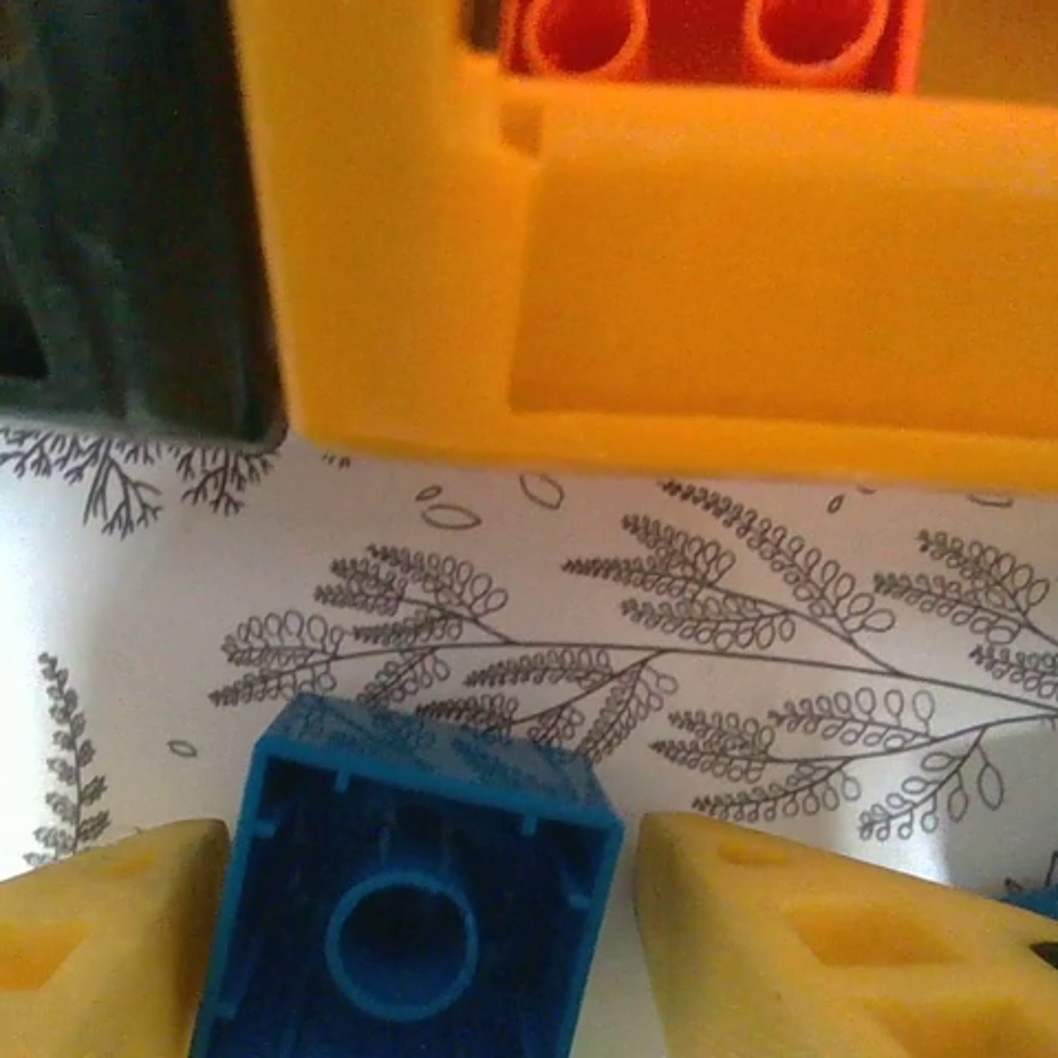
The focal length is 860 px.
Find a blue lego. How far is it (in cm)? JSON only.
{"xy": [408, 904], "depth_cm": 8.0}
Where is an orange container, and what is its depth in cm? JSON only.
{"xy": [772, 287], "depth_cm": 5.2}
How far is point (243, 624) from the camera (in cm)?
9.5
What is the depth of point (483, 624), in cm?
9.5
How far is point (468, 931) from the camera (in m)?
0.07
